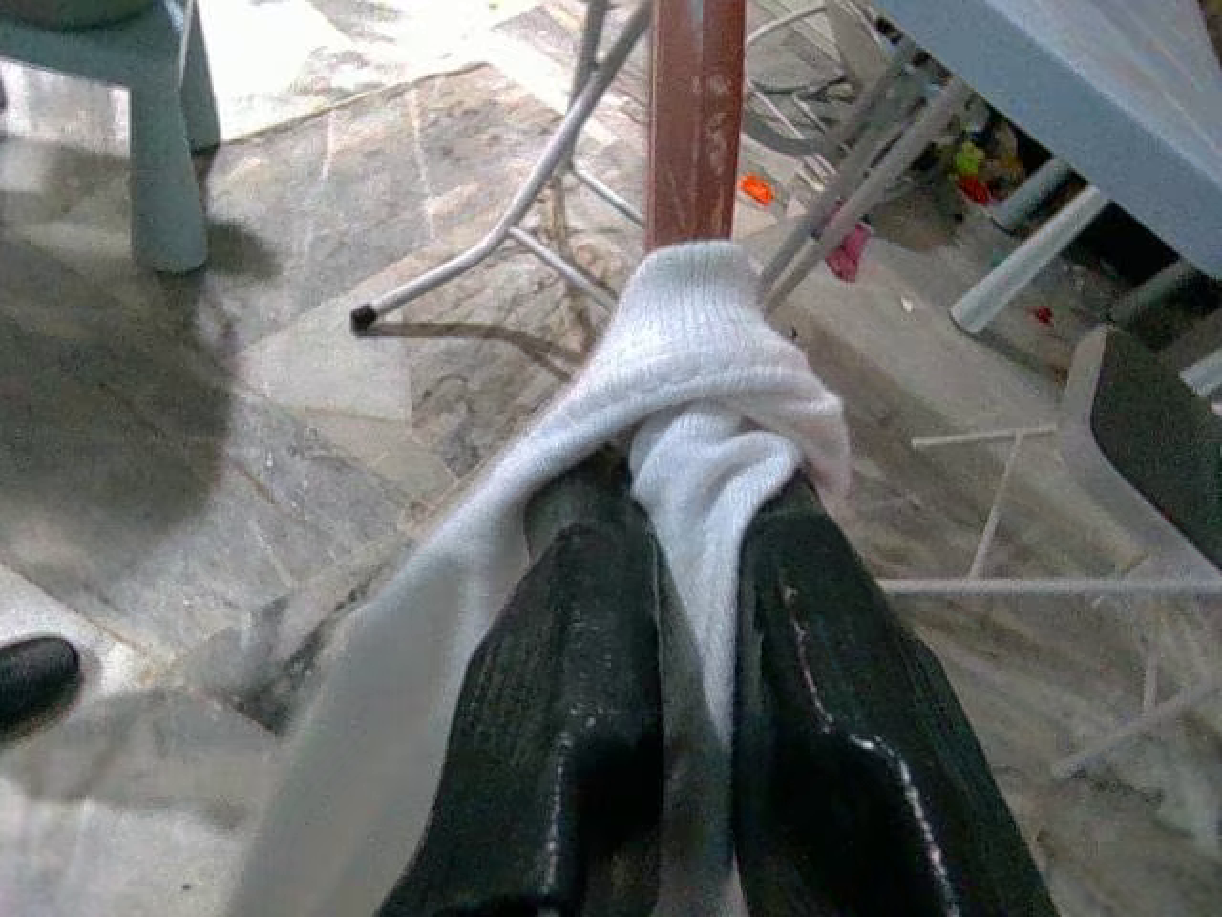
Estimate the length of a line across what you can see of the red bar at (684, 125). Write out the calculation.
Real span: about 1.3 cm
Endpoints: (648, 124), (740, 128)
Span in the image = sqrt((740 - 648)^2 + (128 - 124)^2) = 92 px
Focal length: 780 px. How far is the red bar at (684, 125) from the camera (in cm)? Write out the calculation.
Depth = focal length * real span / span in the image = 780 * 1.3 / 92 = 11.0 cm
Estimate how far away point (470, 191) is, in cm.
127.6
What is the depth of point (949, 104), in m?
0.728
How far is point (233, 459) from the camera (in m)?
0.889
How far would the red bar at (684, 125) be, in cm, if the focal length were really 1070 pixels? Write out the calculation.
Depth = focal length * real span / span in the image = 1070 * 1.3 / 92 = 15.1 cm
